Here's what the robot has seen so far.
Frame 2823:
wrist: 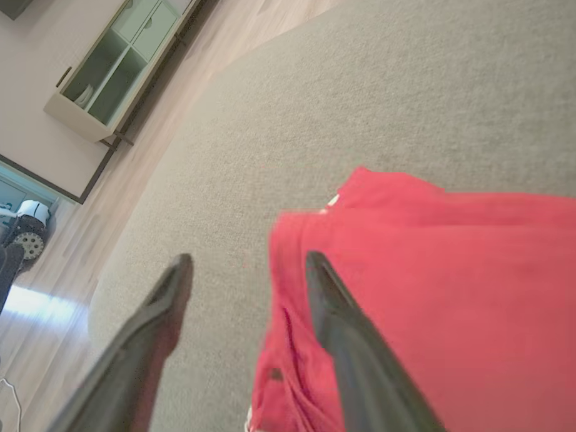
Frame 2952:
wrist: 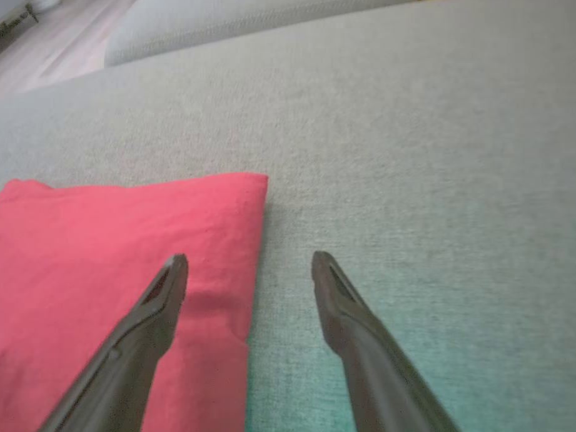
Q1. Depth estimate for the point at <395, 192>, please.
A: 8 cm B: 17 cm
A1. B

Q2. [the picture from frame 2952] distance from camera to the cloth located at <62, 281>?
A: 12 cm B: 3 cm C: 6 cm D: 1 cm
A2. A

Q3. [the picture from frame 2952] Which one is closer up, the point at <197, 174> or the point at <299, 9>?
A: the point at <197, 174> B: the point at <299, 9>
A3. A

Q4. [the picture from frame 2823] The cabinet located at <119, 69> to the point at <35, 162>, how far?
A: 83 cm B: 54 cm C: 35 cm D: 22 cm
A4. A

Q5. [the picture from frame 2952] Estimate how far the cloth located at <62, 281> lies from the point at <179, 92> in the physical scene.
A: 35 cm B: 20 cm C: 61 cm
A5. B

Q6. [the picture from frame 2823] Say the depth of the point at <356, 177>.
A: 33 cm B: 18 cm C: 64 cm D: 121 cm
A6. B

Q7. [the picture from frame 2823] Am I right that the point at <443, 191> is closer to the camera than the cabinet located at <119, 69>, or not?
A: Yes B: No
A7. A

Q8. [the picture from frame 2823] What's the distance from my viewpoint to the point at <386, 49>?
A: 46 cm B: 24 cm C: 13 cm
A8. B

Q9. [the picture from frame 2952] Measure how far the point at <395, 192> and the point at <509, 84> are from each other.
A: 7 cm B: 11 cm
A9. B

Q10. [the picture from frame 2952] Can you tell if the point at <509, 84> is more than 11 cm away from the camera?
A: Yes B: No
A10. A

